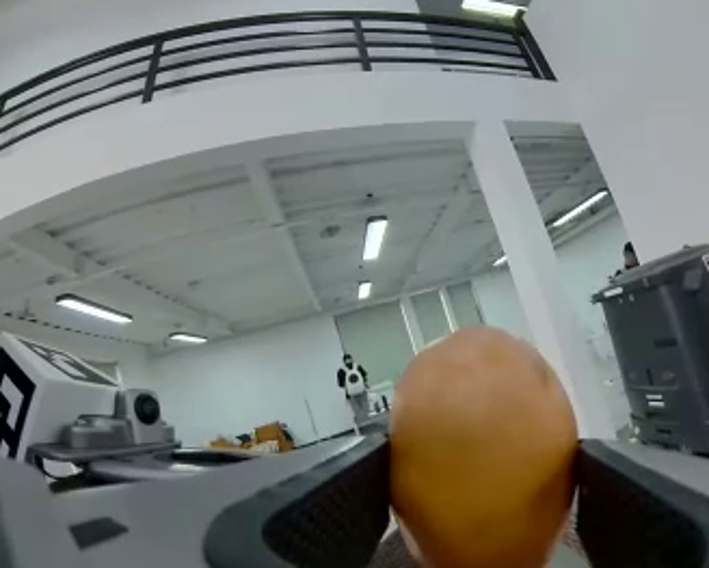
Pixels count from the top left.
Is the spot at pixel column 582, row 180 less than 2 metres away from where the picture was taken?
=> Nope
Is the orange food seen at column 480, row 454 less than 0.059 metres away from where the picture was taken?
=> Nope
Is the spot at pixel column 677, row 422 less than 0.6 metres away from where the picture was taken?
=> Nope
